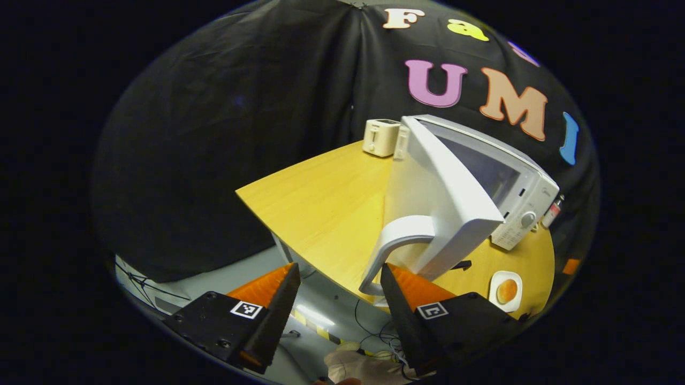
**What depth would a depth sensor at the camera report for the toaster seen at column 380, row 136?**
643mm

**What depth would a depth sensor at the camera report for point column 338, row 322?**
744mm

**What depth would a depth sensor at the camera report for point column 336, row 269?**
285mm

**What depth would a depth sensor at the camera report for point column 459, row 187?**
88mm

**What depth would a depth sensor at the camera report for point column 417, row 287?**
98mm

**What depth would a depth sensor at the camera report for point column 391, row 245?**
113mm

**Compute the depth of point column 387, row 239 in camera coordinates.**
115mm

**camera to point column 335, row 248 distance pls**
326mm

